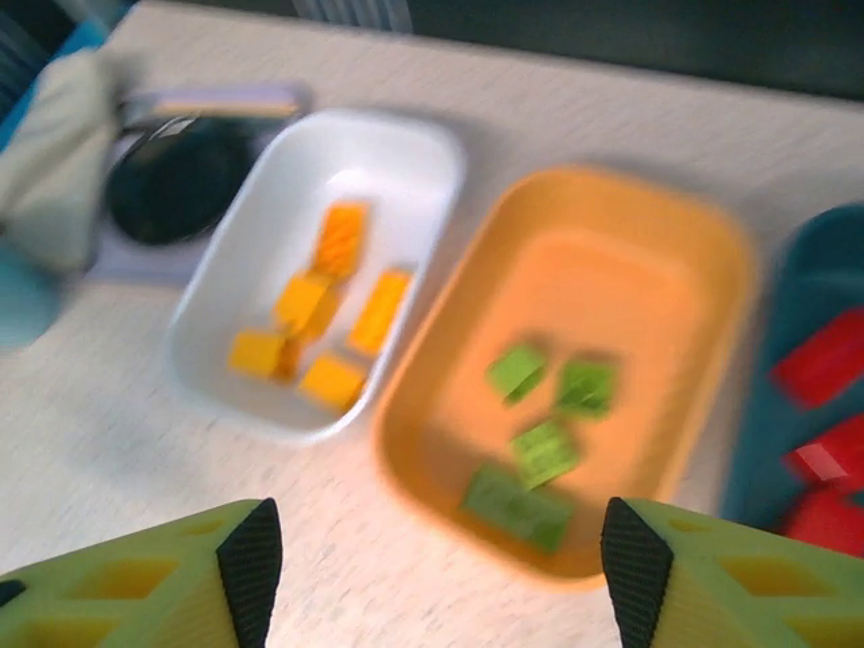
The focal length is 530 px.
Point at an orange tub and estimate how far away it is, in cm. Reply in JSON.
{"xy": [633, 245], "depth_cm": 37.9}
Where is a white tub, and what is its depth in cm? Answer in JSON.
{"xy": [405, 162], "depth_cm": 42.6}
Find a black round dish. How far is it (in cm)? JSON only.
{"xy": [181, 177], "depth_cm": 49.4}
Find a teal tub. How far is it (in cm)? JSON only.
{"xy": [810, 297], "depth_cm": 34.7}
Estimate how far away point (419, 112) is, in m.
0.48
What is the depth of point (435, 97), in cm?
48.5
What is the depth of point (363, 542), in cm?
35.2
